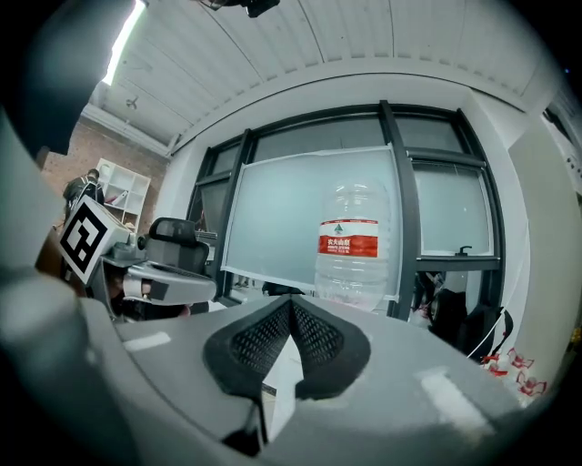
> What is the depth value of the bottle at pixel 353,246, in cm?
Close to 33.9 cm.
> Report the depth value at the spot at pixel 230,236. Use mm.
Approximately 1431 mm.
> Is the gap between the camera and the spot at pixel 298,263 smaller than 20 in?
No
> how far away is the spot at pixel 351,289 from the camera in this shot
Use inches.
It's roughly 13.3 in from the lens.
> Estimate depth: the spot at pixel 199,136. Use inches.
About 67.0 in from the camera.
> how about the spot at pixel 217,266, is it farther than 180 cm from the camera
No
